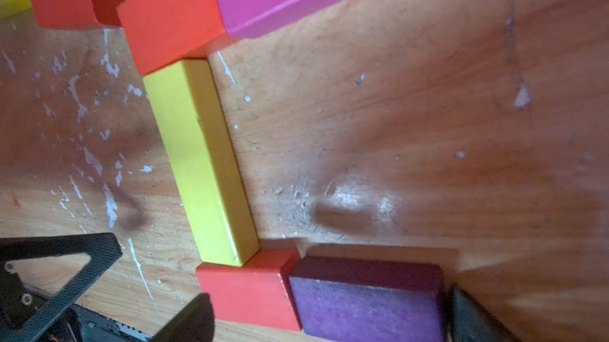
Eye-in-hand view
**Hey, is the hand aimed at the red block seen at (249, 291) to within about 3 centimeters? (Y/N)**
N

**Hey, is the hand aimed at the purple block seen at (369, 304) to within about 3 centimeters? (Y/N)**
Y

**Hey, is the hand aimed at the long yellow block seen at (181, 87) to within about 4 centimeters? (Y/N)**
N

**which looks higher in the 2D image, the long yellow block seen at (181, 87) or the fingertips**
the long yellow block seen at (181, 87)

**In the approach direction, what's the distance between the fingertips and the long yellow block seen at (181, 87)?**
0.048 meters

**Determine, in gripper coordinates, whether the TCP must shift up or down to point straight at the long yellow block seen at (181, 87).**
up

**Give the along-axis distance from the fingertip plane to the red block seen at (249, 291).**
0.021 meters

